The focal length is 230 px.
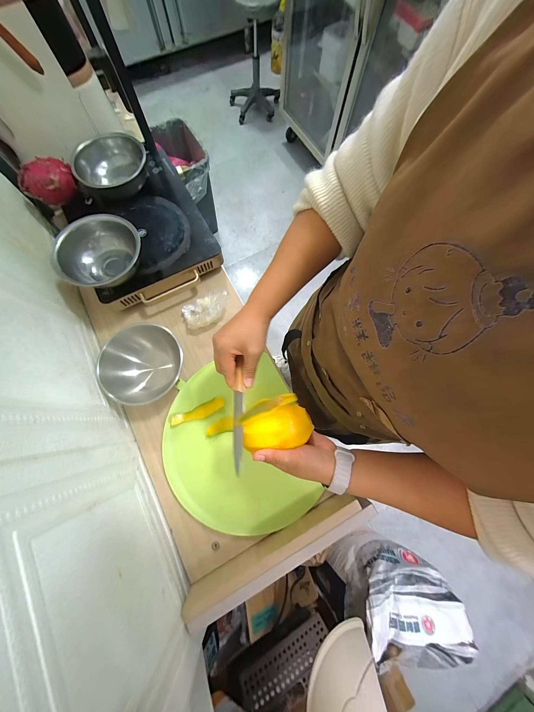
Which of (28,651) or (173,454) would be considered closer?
(28,651)

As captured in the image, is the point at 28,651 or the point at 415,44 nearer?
the point at 28,651

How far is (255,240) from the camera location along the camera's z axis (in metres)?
1.568

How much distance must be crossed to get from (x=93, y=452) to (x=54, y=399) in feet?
0.318

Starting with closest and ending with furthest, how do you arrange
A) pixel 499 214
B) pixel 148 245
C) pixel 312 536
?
1. pixel 499 214
2. pixel 312 536
3. pixel 148 245

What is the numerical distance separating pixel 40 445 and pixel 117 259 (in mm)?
415

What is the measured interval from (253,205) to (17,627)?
1.939 metres

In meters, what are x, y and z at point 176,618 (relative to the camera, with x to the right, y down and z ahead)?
(-0.135, 0.386, 0.348)

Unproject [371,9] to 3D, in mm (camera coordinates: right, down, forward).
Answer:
(409, -1368, 912)

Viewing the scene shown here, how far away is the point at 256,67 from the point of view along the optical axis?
169.8cm

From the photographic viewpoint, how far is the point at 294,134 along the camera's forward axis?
168.8 centimetres

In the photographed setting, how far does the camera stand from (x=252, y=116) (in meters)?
1.863

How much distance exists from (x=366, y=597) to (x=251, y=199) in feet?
6.885

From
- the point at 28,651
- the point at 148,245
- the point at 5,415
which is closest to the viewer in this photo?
the point at 28,651

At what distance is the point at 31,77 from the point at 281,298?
0.701m

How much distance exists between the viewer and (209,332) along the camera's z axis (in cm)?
53.8

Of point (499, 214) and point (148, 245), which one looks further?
point (148, 245)

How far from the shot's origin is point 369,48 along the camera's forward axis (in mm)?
1040

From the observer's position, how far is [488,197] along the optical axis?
12.4 cm

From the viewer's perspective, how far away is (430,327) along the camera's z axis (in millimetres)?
157

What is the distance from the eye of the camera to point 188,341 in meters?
0.535

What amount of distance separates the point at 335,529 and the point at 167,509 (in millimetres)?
312

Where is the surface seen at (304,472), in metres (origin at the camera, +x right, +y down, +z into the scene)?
(0.051, 0.161, 0.326)
